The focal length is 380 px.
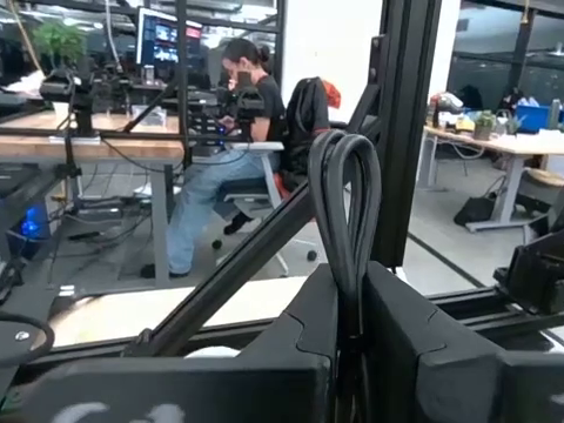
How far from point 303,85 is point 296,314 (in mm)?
2143

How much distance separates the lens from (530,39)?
4233 mm

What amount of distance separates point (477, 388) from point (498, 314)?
0.46m

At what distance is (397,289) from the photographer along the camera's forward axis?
0.08 meters

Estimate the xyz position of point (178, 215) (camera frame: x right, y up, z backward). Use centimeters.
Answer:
(-54.1, -2.2, -204.2)

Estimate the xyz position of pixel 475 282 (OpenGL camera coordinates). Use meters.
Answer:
(1.179, -0.434, -2.222)

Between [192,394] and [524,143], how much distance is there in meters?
3.26

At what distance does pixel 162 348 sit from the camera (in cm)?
29.8

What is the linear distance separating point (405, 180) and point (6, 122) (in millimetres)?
1950

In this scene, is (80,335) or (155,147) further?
(155,147)

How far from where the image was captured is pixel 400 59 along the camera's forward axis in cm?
27.9

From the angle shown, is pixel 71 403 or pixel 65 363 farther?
pixel 65 363

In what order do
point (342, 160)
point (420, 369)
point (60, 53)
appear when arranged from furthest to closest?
point (60, 53)
point (342, 160)
point (420, 369)

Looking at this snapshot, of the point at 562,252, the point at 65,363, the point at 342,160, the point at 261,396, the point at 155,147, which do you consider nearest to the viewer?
the point at 261,396

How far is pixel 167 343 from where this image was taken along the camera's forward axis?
29.8 cm

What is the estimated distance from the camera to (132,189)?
107.73 inches

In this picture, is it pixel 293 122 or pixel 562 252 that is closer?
pixel 562 252

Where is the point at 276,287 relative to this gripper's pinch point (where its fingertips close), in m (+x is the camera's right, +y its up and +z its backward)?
(-0.025, -0.079, -0.393)

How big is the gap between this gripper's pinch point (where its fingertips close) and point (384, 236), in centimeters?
22.7

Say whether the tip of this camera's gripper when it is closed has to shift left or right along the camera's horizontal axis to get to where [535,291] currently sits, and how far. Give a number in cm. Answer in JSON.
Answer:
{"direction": "right", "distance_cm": 28.3}

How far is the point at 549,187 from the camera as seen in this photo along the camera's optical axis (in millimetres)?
3113

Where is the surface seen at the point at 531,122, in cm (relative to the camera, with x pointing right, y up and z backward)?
(198.1, 70.5, -285.7)

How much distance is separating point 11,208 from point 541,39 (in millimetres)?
5287

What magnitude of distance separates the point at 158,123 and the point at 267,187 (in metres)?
0.65

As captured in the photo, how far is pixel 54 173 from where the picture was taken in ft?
7.23

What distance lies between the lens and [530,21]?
4.17 m

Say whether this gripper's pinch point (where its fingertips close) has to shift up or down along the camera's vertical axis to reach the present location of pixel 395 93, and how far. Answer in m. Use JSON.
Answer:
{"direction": "up", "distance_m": 0.110}
